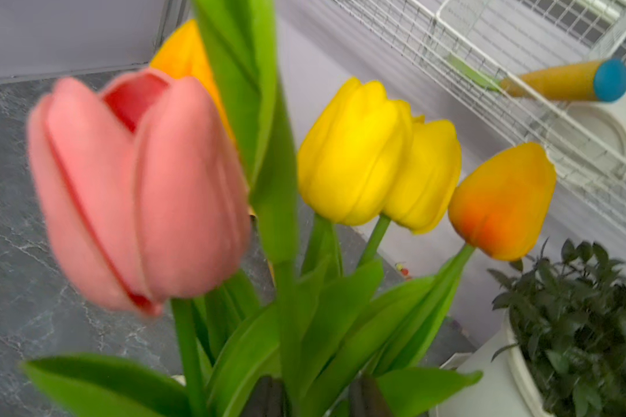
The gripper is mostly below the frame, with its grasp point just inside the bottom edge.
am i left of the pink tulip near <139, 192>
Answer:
no
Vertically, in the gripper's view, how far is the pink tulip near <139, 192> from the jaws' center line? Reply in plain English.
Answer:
Shift 5.9 cm up to line up.
